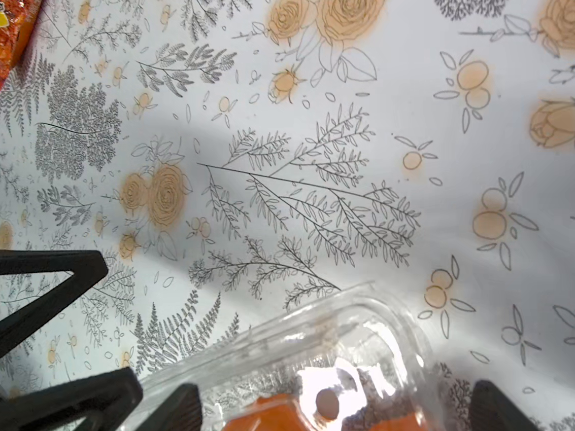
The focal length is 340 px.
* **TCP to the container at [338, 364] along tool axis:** 58 mm
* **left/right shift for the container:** 3 mm to the right
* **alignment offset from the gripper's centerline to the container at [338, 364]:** 3 mm to the right / 55 mm down
